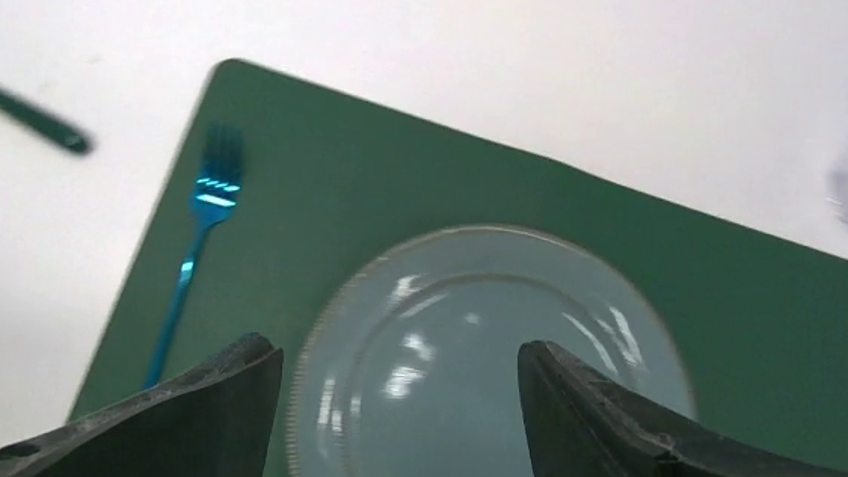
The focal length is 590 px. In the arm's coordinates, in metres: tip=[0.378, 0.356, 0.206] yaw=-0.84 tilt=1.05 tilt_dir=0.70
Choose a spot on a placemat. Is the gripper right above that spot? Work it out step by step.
Placemat: at (774, 320)
Where the gripper would land: (382, 372)
Gap right in the image ~ 0.241 m
Gap up in the image ~ 0.032 m
Image right, in the arm's axes = (cos(yaw), sin(yaw)) = (cos(-0.84), sin(-0.84)) = (0.667, -0.745)
Image up, in the arm's axes = (-sin(yaw), cos(yaw)) = (0.745, 0.667)
Move = gap right * image right + gap up * image up = 0.241 * (0.667, -0.745) + 0.032 * (0.745, 0.667) = (0.185, -0.158) m
New position = tip + move = (0.378, 0.356) + (0.185, -0.158) = (0.563, 0.198) m
Length of the move = sqrt(0.185**2 + (-0.158)**2) = 0.243 m
Lined up (within 0.02 m)? 0.243 >= 0.02, so no
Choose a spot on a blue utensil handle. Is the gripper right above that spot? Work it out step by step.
Blue utensil handle: at (187, 267)
Where the gripper would land: (382, 372)
Gap right in the image ~ -0.113 m
Gap up in the image ~ 0.060 m
Image right, in the arm's axes = (cos(yaw), sin(yaw)) = (cos(-0.84), sin(-0.84)) = (0.667, -0.745)
Image up, in the arm's axes = (-sin(yaw), cos(yaw)) = (0.745, 0.667)
Move = gap right * image right + gap up * image up = -0.113 * (0.667, -0.745) + 0.060 * (0.745, 0.667) = (-0.031, 0.124) m
New position = tip + move = (0.378, 0.356) + (-0.031, 0.124) = (0.347, 0.480) m
Length of the move = sqrt((-0.031)**2 + 0.124**2) = 0.128 m
Lined up (within 0.02 m)? 0.128 >= 0.02, so no
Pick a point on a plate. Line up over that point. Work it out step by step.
Plate: at (408, 447)
Where the gripper would land: (382, 372)
Gap right in the image ~ 0.015 m
Gap up in the image ~ -0.040 m
Image right, in the arm's axes = (cos(yaw), sin(yaw)) = (cos(-0.84), sin(-0.84)) = (0.667, -0.745)
Image up, in the arm's axes = (-sin(yaw), cos(yaw)) = (0.745, 0.667)
Move = gap right * image right + gap up * image up = 0.015 * (0.667, -0.745) + (-0.040) * (0.745, 0.667) = (-0.020, -0.038) m
New position = tip + move = (0.378, 0.356) + (-0.020, -0.038) = (0.358, 0.318) m
Length of the move = sqrt((-0.020)**2 + (-0.038)**2) = 0.043 m
Lined up before moving (within 0.02 m)? 0.043 >= 0.02, so no
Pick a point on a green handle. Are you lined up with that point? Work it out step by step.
Green handle: at (59, 132)
Where the gripper would land: (382, 372)
Gap right in the image ~ -0.192 m
Gap up in the image ~ 0.139 m
Image right, in the arm's axes = (cos(yaw), sin(yaw)) = (cos(-0.84), sin(-0.84)) = (0.667, -0.745)
Image up, in the arm's axes = (-sin(yaw), cos(yaw)) = (0.745, 0.667)
Move = gap right * image right + gap up * image up = -0.192 * (0.667, -0.745) + 0.139 * (0.745, 0.667) = (-0.025, 0.236) m
New position = tip + move = (0.378, 0.356) + (-0.025, 0.236) = (0.353, 0.592) m
Length of the move = sqrt((-0.025)**2 + 0.236**2) = 0.237 m
Lined up (within 0.02 m)? 0.237 >= 0.02, so no
